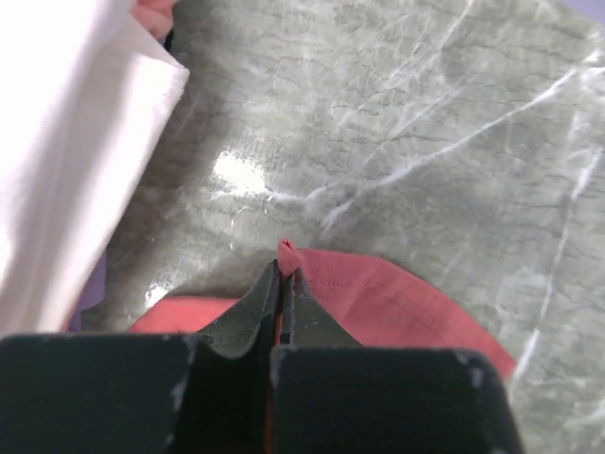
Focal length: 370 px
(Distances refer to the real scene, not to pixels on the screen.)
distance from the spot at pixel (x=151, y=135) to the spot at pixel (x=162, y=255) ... 8.6 cm.
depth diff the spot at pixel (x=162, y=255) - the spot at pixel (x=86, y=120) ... 8.6 cm.
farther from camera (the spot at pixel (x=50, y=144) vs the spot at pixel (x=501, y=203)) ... The spot at pixel (x=501, y=203).
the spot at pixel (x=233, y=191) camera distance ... 20.2 cm.
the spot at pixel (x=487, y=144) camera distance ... 20.4 cm.
